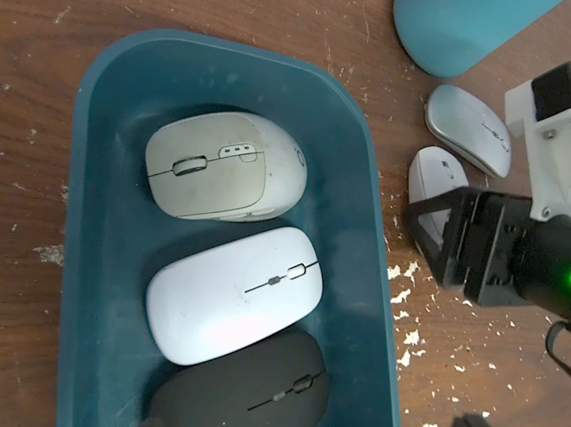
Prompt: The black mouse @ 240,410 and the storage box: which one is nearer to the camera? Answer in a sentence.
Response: The storage box is in front.

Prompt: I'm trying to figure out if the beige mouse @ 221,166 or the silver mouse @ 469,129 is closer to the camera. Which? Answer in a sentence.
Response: The beige mouse is nearer the lens.

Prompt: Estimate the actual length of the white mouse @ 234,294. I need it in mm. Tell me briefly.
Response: Best guess, 107 millimeters.

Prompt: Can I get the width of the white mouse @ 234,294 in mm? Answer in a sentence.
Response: It's about 55 millimeters across.

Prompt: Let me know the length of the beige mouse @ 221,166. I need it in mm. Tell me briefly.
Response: 96 millimeters or so.

